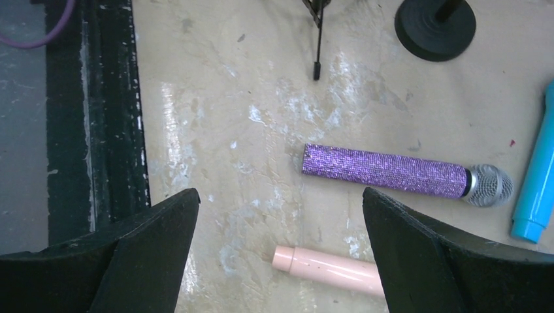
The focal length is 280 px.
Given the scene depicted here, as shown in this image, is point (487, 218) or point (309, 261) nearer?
point (309, 261)

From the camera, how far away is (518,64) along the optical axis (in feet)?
1.285

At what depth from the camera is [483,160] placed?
36.2 cm

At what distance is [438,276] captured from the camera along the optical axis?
82mm

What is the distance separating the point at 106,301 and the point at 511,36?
541 mm

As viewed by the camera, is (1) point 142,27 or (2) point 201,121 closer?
(2) point 201,121

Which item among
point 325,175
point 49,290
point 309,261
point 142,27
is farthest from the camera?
point 142,27

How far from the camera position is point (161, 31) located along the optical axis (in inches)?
15.09

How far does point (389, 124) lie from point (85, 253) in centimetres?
36.1

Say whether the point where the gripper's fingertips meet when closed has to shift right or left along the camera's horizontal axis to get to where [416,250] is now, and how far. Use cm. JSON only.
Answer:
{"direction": "right", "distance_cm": 4.7}

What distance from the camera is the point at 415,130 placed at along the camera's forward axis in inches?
14.44

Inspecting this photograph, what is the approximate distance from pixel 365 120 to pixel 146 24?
324 mm

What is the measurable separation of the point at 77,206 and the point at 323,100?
0.324m

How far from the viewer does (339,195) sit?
1.136 ft

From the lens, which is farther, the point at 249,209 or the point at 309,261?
the point at 249,209

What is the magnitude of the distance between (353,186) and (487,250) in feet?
0.914

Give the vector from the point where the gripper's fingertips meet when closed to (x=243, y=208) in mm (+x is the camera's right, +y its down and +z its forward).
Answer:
(-45, 31, 191)

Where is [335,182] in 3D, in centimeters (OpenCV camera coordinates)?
(6.5, 2.7, 34.9)

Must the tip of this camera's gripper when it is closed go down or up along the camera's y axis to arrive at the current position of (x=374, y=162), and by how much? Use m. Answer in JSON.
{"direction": "up", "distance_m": 0.024}

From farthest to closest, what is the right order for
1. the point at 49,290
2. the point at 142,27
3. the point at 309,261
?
the point at 142,27 > the point at 309,261 > the point at 49,290

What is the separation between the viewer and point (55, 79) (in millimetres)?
356

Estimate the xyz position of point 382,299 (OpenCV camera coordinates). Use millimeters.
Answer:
(115, 160, 324)

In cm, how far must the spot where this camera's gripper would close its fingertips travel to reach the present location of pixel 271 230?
19.6

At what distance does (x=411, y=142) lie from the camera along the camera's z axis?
36.3 cm

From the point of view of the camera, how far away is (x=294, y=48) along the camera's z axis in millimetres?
385

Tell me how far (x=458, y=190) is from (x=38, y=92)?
0.517 meters

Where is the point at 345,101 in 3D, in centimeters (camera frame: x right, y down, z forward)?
(8.2, -7.7, 37.1)
